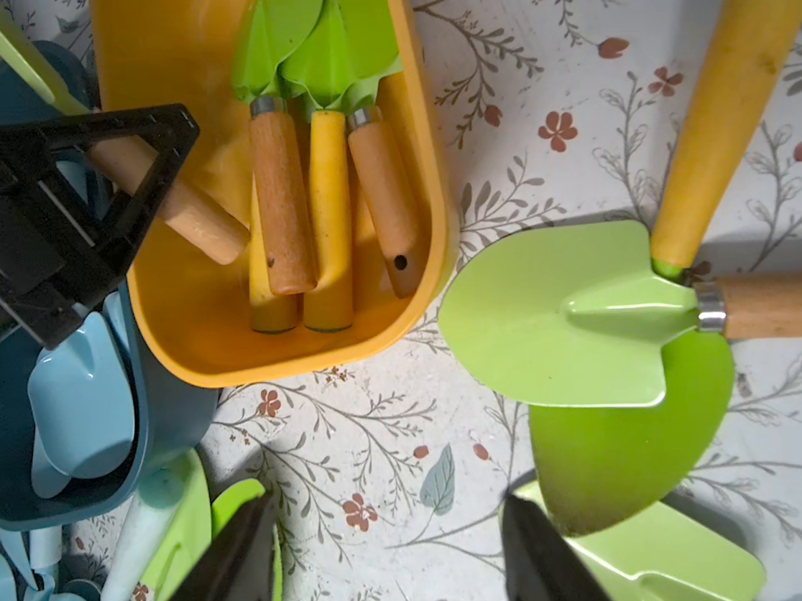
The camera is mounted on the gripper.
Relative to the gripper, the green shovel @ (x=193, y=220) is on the left.
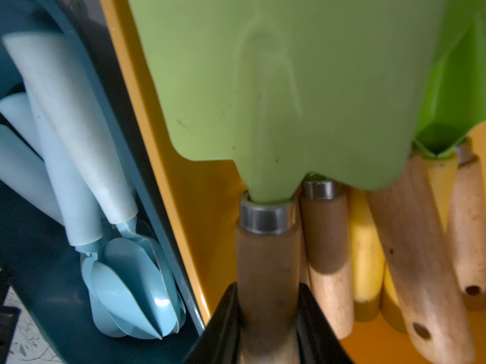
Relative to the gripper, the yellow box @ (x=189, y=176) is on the left.
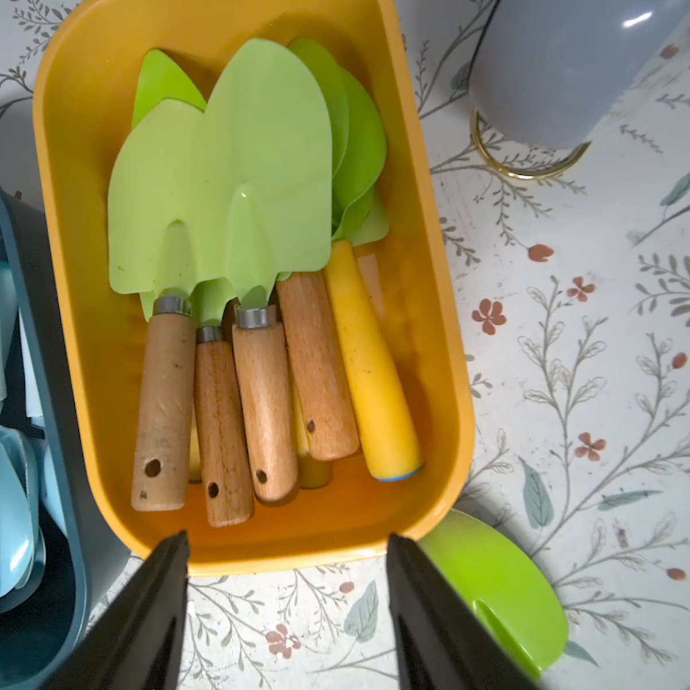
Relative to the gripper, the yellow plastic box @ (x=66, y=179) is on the left.
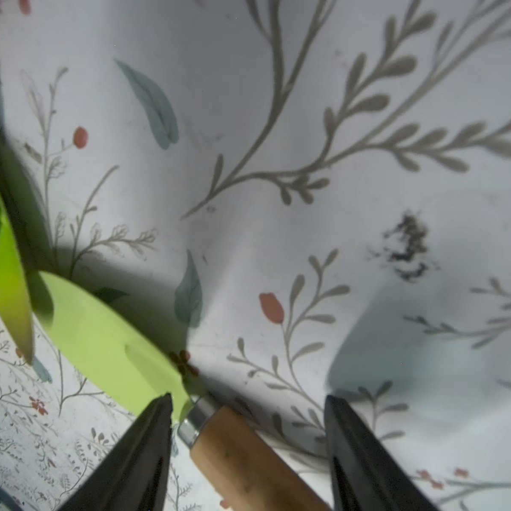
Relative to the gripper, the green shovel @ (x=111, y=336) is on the left.
